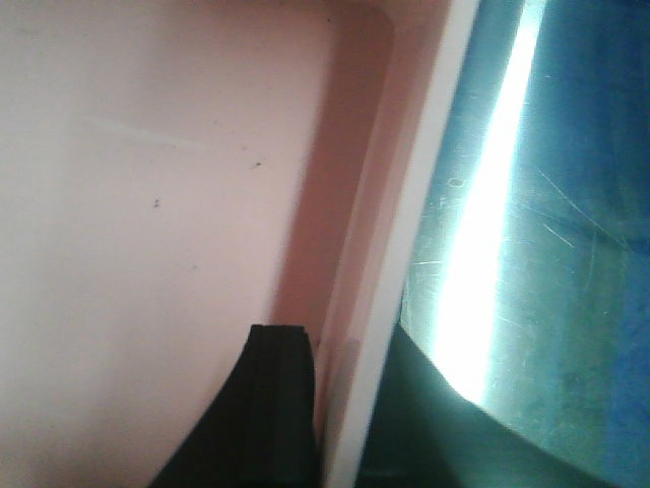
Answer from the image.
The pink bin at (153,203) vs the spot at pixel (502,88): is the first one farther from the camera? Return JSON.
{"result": false}
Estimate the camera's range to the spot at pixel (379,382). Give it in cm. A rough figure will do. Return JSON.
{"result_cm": 8}
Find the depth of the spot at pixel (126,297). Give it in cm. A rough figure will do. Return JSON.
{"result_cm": 17}
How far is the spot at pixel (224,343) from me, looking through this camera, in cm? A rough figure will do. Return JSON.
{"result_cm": 17}
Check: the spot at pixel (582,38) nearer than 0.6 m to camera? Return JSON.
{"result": true}
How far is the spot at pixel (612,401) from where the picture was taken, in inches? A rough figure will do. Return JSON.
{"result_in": 11}
